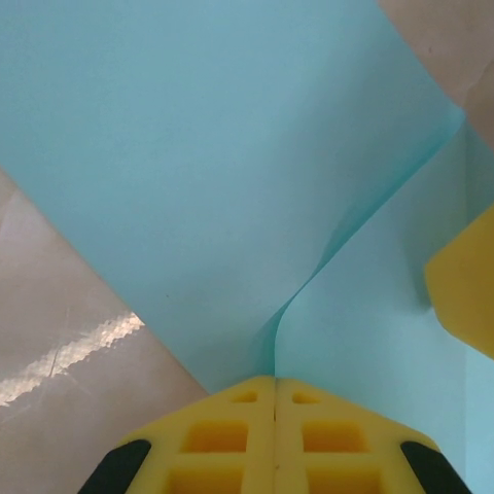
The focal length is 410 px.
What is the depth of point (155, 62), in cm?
9.5
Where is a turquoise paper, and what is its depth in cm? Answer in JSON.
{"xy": [256, 165], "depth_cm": 9.8}
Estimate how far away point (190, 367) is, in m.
0.095
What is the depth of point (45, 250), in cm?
9.1
